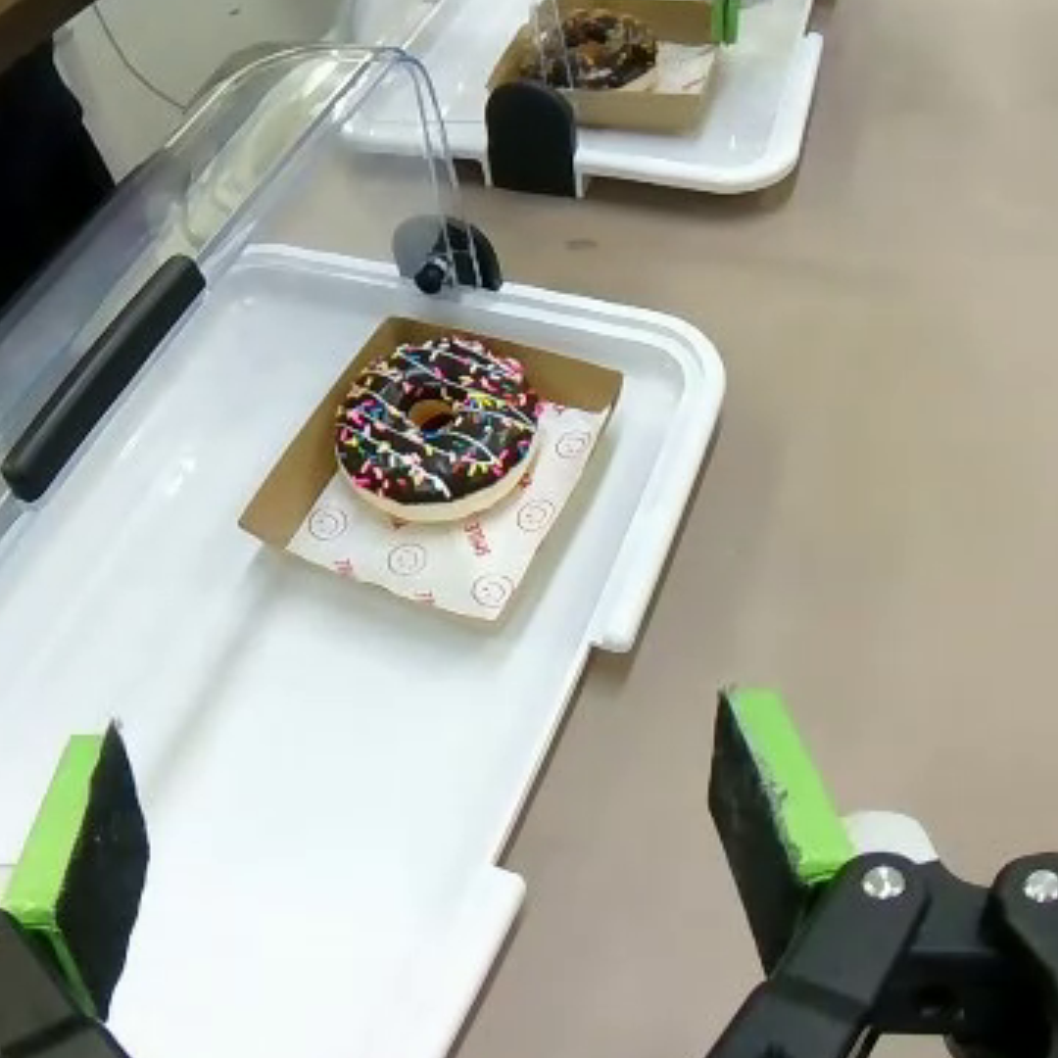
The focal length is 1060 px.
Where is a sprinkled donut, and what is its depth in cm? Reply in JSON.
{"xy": [436, 424], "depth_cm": 47.6}
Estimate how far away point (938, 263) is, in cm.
53.7
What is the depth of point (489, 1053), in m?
0.331
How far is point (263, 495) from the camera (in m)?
0.470
